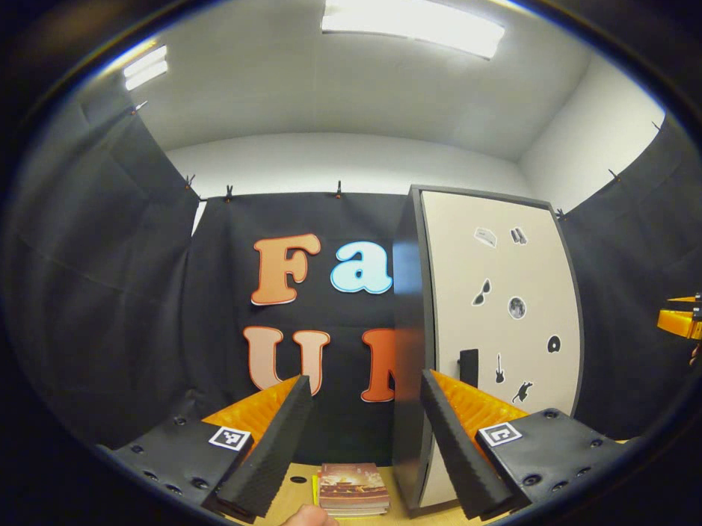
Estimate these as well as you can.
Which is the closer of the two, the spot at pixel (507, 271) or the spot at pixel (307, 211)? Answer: The spot at pixel (507, 271)
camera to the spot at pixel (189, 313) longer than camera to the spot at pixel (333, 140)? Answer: No
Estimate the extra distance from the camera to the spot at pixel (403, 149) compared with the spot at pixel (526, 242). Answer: 1497 millimetres
